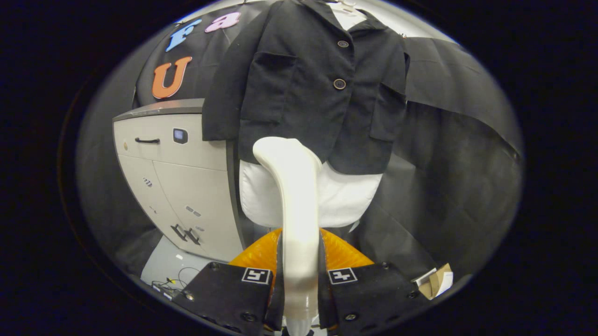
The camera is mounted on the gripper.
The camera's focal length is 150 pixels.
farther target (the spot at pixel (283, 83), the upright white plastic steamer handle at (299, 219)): The spot at pixel (283, 83).
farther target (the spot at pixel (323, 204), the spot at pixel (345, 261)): The spot at pixel (323, 204).
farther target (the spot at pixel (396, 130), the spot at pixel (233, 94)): The spot at pixel (396, 130).
